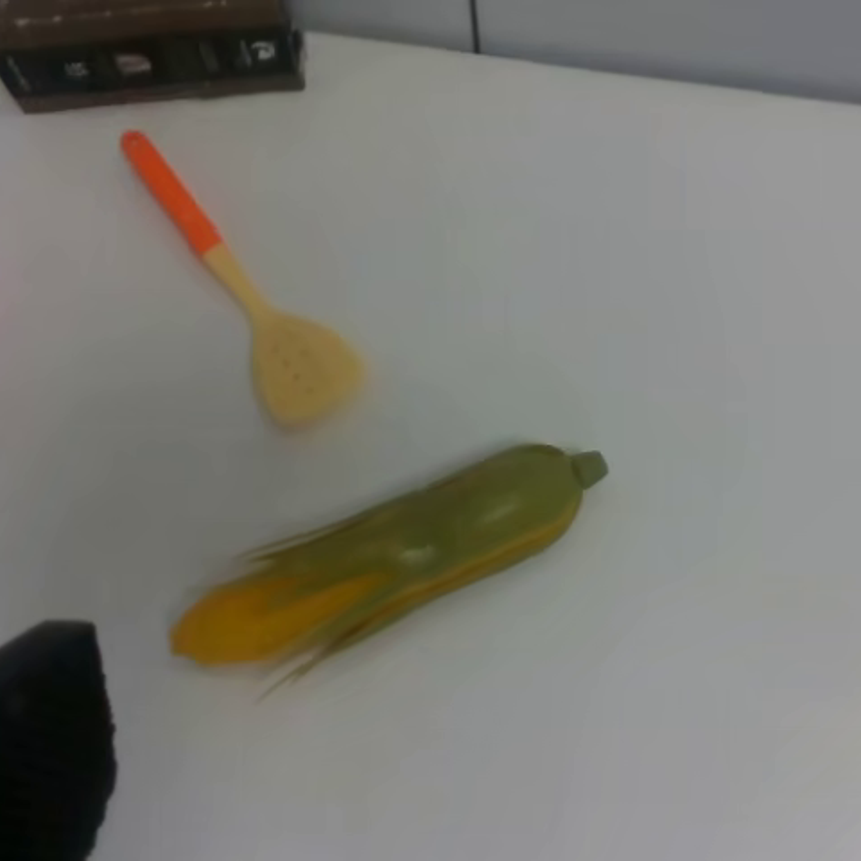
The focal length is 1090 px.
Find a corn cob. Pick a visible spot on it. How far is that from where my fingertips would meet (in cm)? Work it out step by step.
Where the fingertips would meet: at (559, 703), depth ≈ 12.0 cm
Corn cob: at (390, 555), depth ≈ 46.7 cm
Forward = object depth - fingertip depth = 46.7 - 12.0 = 34.7 cm
Right of the fingertips ≈ -6.5 cm
Down from the fingertips ≈ 2.3 cm
Total distance = sqrt(forward^2 + right^2 + down^2) = sqrt(34.7^2 + (-6.5)^2 + 2.3^2) = 35.4 cm
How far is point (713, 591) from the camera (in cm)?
50.5
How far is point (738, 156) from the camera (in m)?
0.59
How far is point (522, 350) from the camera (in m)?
0.55
